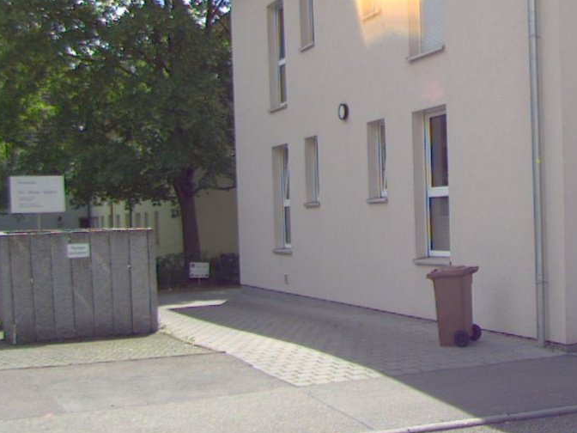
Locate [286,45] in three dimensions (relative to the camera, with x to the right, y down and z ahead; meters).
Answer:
(0.01, -3.27, 17.26)

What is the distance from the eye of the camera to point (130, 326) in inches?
501

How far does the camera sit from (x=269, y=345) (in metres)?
9.96

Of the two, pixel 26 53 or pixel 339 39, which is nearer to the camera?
pixel 339 39

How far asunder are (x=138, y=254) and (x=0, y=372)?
15.3ft

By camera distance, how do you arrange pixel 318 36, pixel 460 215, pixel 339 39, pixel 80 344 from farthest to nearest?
pixel 318 36 > pixel 339 39 > pixel 460 215 > pixel 80 344

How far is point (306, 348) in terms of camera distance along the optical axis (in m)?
9.67

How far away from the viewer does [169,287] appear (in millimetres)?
20740

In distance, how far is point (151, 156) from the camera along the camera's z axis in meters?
24.1

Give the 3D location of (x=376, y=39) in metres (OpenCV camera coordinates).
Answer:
(1.41, -2.71, 13.48)

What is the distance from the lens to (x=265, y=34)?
18650 mm

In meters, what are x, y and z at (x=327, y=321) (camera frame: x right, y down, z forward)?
(0.57, 1.42, 11.93)

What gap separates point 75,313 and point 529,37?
7.53 metres

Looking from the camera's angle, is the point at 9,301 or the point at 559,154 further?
the point at 9,301

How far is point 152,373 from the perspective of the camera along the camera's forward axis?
332 inches

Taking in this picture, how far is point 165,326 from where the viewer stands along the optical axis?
1242 centimetres

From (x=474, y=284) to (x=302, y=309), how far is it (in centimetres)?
380

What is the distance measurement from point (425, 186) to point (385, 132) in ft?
3.84

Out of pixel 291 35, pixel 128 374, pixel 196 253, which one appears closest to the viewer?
pixel 128 374

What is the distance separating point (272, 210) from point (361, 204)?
470 centimetres

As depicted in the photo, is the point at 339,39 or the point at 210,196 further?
the point at 210,196

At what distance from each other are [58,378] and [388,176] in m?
6.37

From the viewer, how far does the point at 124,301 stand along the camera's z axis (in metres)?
13.2
